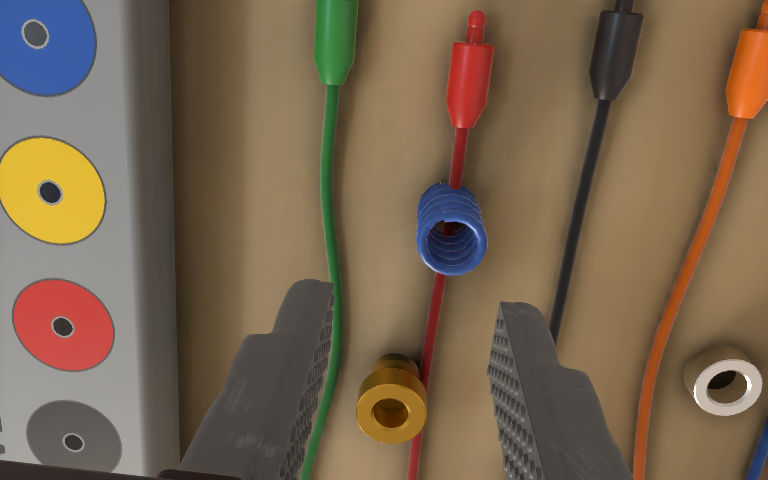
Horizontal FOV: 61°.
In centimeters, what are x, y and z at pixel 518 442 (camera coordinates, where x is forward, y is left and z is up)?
(12.1, -2.5, -3.7)

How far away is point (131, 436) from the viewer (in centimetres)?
21.4

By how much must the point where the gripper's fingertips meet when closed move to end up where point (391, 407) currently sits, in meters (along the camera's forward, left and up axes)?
(0.058, 0.004, -0.035)

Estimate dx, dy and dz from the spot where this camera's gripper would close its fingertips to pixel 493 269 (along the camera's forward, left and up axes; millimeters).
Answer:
(56, -29, 12)

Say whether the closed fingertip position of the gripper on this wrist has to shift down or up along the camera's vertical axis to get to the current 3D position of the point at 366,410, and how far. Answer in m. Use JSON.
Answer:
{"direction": "down", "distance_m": 0.033}

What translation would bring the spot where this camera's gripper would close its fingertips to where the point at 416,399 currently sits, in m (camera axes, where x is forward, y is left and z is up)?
(0.046, -0.003, -0.029)

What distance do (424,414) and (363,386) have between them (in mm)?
22

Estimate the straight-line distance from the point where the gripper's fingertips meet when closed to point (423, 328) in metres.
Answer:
0.07

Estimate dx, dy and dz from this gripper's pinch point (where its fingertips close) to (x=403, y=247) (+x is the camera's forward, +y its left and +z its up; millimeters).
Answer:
(55, 1, 19)

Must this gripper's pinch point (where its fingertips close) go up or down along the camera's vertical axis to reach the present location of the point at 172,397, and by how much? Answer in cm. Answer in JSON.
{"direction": "down", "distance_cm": 3.5}

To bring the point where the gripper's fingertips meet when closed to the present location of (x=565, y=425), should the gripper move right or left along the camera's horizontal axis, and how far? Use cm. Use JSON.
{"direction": "right", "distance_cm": 2.4}

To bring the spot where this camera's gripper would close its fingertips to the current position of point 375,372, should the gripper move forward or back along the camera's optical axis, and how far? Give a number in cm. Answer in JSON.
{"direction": "forward", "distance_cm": 5.4}

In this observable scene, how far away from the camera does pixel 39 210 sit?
18.8 centimetres

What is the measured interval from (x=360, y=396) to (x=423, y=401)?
0.02m

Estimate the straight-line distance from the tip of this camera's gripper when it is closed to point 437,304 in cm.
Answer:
5.8

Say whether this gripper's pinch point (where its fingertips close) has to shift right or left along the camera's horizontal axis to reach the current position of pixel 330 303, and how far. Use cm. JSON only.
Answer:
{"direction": "left", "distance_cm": 2.0}

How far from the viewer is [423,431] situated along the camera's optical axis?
24.2cm

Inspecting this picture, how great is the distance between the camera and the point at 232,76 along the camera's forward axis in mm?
201

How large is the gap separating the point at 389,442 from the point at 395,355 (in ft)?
0.10

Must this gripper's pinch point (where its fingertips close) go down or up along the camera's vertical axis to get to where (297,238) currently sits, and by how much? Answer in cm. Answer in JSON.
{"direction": "up", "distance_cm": 2.2}
